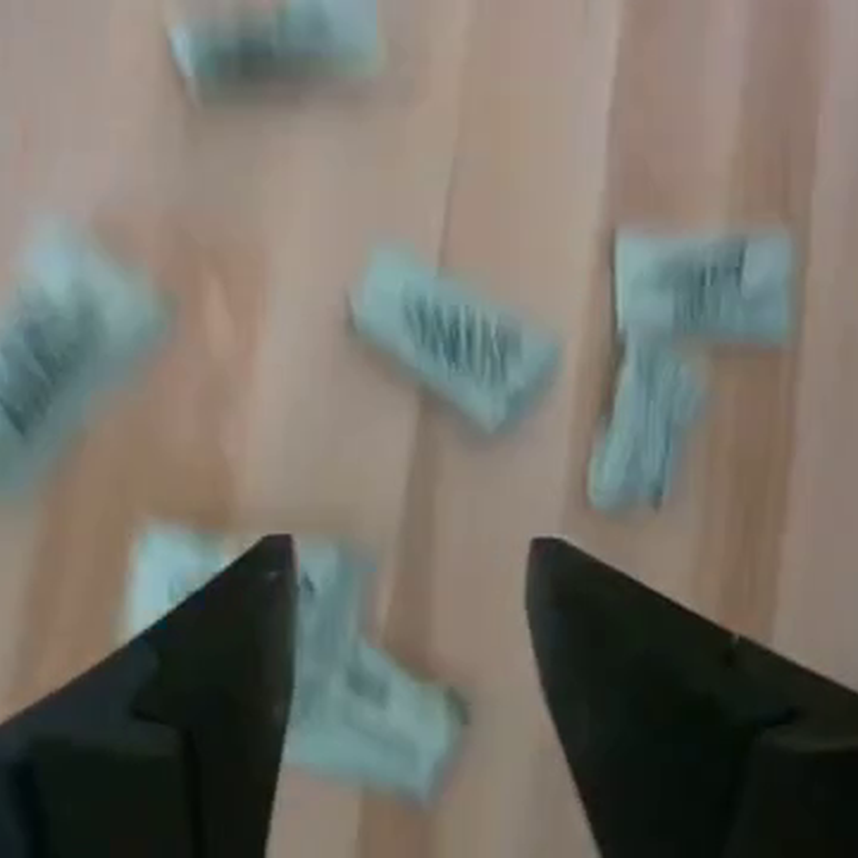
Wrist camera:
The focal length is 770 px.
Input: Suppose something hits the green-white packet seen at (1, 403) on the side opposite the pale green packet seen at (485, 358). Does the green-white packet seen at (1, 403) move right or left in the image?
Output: right
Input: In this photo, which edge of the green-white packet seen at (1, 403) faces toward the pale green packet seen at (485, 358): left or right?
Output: right
